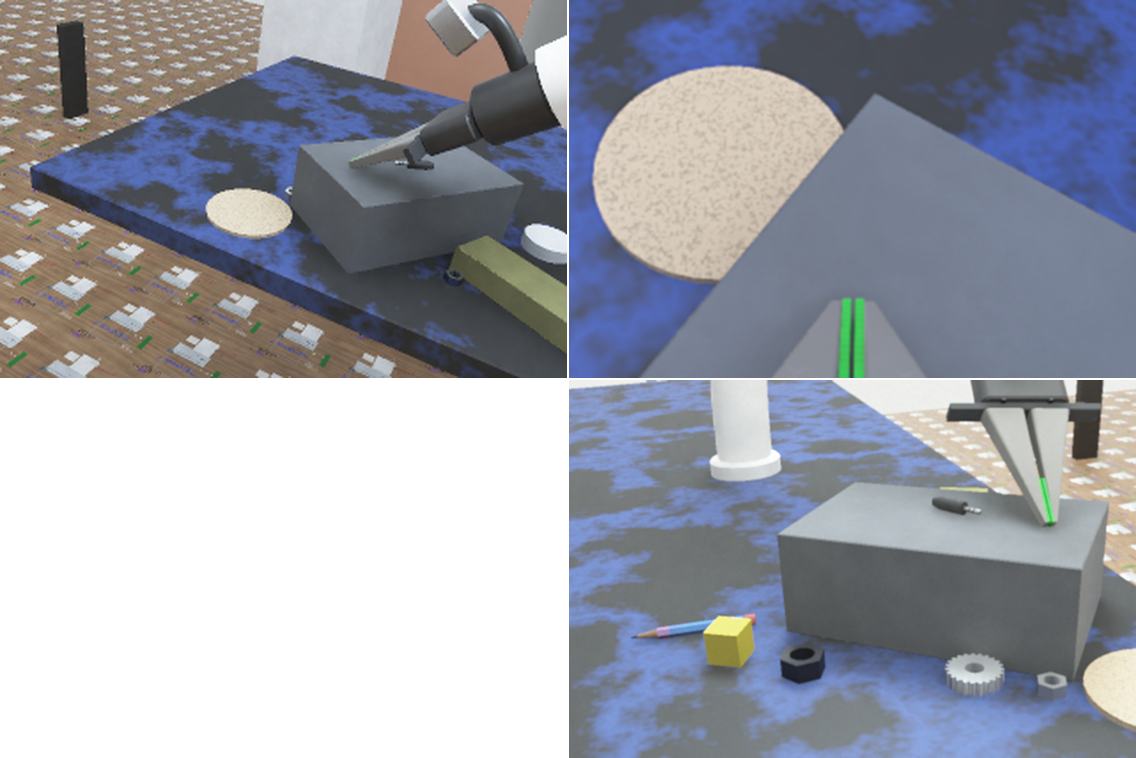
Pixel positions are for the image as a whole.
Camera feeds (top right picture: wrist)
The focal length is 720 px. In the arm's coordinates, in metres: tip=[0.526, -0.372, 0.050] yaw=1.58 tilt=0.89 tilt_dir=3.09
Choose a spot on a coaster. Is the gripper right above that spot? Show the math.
Coaster: pixel (706, 166)
Where the gripper would land if lowered vertically: (851, 320)
Offset right in the picture ≈ -0.049 m
Offset up in the picture ≈ 0.083 m
Picture right, in the arm's axes = (cos(yaw), sin(yaw)) = (cos(1.58), sin(1.58)) = (-0.009, 1.000)
Picture up, in the arm's axes = (-sin(yaw), cos(yaw)) = (-1.000, -0.009)
Move = offset right × picture right + offset up × picture up = -0.049 × (-0.009, 1.000) + 0.083 × (-1.000, -0.009) = (-0.083, -0.050) m
Goal = tip + move = (0.526, -0.372) + (-0.083, -0.050) = (0.443, -0.422) m
Distance to move = √((-0.083)² + (-0.050)²) = 0.097 m
Lined up (within 0.02 m)? 0.097 ≥ 0.02, so no
